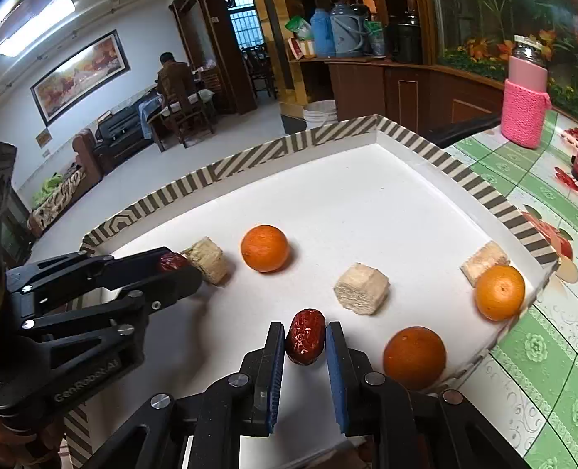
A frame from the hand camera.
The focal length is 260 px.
Tell which is farther away: the point at (391,291) or the point at (403,205).
=> The point at (403,205)
Give me the depth of the point at (370,188). Round it.
=> About 8 in
Distance of the point at (321,99) from the lens? Round it.
=> About 72 in
Which of the point at (235,73) or the point at (444,334) is the shorter distance from the camera?
=> The point at (444,334)
What is the distance between the camera and the point at (99,145)? Round it.
=> About 129 in
Tell me how far it is between the point at (370,188) and the point at (99,145). Round it.
=> About 187 in
